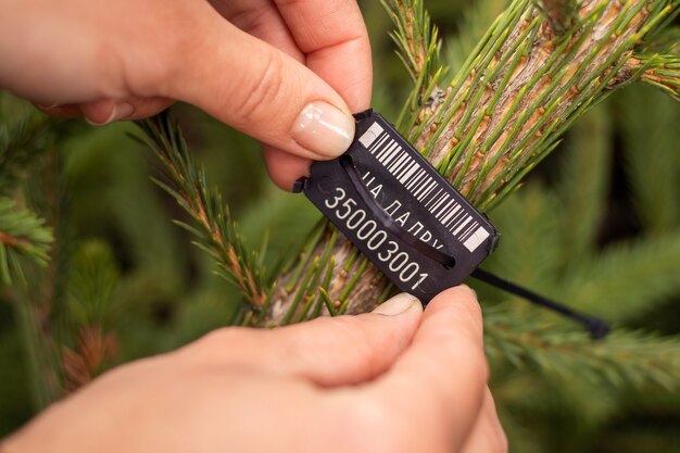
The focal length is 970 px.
Q: The black plastic tag at (400, 211) width? A rough figure will do.
A: 23 mm
Q: Camera distance of the black plastic tag at (400, 211)? A rough figure will do.
A: 202 mm
